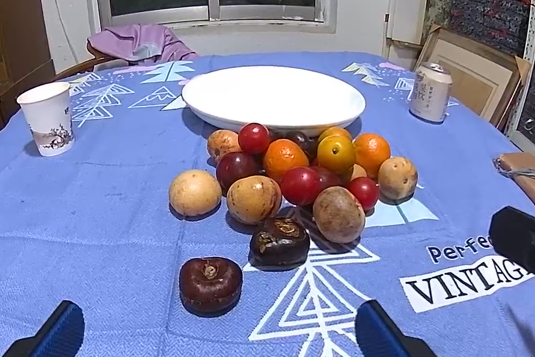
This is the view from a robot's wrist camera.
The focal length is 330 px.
<question>To keep a napkin apart from the white paper cup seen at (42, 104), which side of the photo, left or right, should it be placed on?</question>
<answer>right</answer>
<question>If the photo were rotated 360 degrees, which side would the white paper cup end up on, right or left?</question>
<answer>left</answer>
